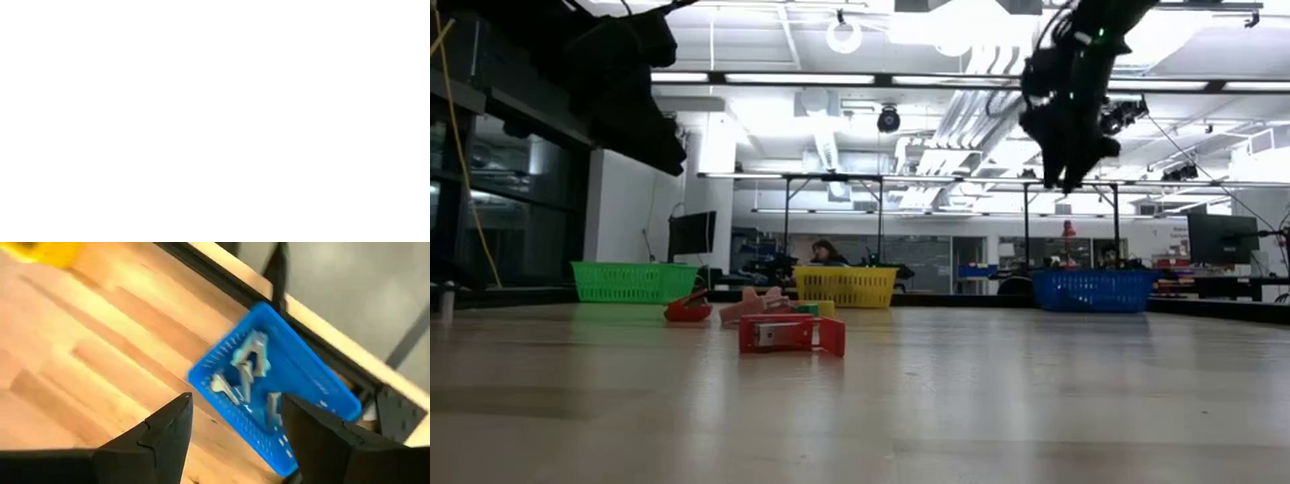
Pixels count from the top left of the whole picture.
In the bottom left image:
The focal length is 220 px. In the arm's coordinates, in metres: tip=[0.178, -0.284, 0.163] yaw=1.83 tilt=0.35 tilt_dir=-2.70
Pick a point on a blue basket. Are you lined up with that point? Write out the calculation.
Blue basket: at (322, 393)
Where the gripper would land: (236, 375)
Gap right in the image ~ 0.105 m
Gap up in the image ~ -0.021 m
Image right, in the arm's axes = (cos(yaw), sin(yaw)) = (cos(1.83), sin(1.83)) = (-0.256, 0.967)
Image up, in the arm's axes = (-sin(yaw), cos(yaw)) = (-0.967, -0.256)
Move = gap right * image right + gap up * image up = 0.105 * (-0.256, 0.967) + (-0.021) * (-0.967, -0.256) = (-0.007, 0.107) m
Target = tip + move = (0.178, -0.284) + (-0.007, 0.107) = (0.171, -0.177) m
Length of the move = sqrt((-0.007)**2 + 0.107**2) = 0.107 m
Lined up (within 0.02 m)? 0.107 >= 0.02, so no
